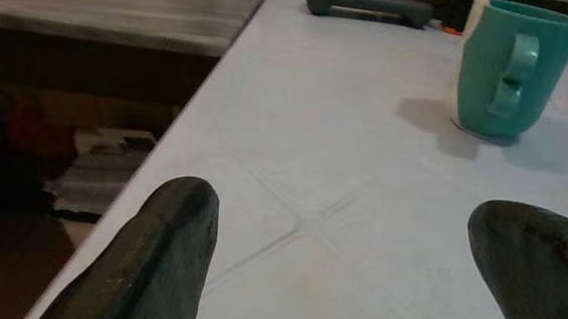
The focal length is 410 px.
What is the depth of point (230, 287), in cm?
16.7
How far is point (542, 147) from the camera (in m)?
0.332
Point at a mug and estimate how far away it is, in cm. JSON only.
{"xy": [519, 45], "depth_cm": 26.1}
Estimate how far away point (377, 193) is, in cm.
24.0
